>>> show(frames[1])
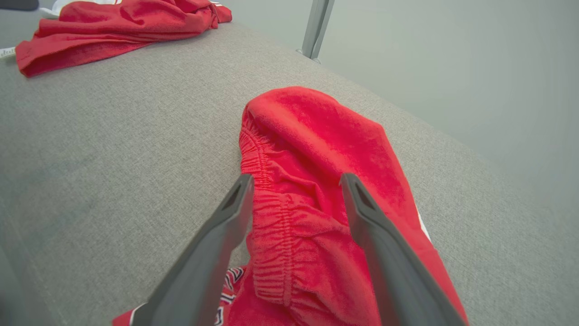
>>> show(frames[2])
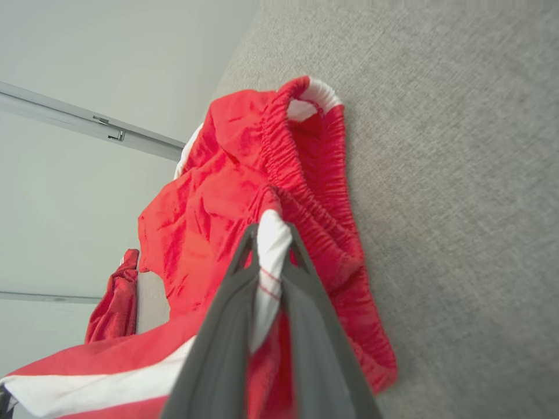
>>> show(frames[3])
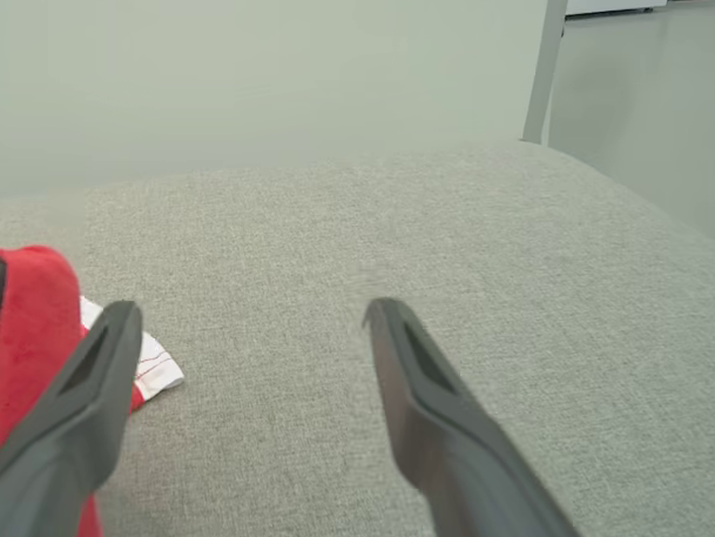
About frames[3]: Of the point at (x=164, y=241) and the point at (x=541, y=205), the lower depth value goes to the point at (x=164, y=241).
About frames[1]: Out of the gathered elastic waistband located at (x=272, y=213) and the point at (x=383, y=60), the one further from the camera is the point at (x=383, y=60).
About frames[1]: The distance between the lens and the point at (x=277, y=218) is 132 millimeters.
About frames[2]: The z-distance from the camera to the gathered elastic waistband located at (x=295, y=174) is 127 millimeters.
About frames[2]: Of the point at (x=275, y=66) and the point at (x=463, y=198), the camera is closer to the point at (x=463, y=198).
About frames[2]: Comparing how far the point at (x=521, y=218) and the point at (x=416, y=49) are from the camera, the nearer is the point at (x=521, y=218).
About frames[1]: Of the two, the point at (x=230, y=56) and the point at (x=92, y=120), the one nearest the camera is the point at (x=92, y=120).
